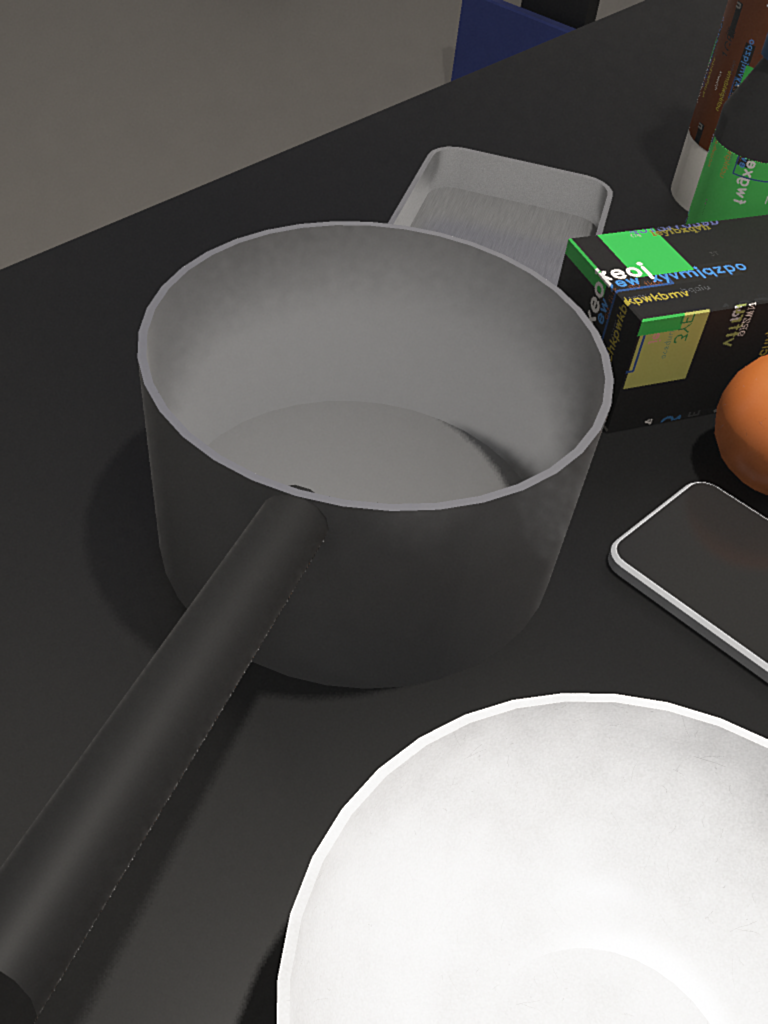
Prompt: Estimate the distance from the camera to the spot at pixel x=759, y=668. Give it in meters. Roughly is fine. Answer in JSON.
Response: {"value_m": 0.41}

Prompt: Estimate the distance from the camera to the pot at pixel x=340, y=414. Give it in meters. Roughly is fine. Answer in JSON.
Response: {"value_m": 0.50}

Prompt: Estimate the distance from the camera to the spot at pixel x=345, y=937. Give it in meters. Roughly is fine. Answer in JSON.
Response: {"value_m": 0.30}

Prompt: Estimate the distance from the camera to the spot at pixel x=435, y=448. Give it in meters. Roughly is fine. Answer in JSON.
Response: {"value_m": 0.49}

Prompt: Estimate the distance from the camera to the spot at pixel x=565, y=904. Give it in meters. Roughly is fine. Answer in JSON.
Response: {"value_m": 0.34}

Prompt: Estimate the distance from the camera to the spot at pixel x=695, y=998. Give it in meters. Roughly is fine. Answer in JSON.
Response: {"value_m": 0.32}

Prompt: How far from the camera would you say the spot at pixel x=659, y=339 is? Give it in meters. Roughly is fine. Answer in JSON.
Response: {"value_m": 0.48}

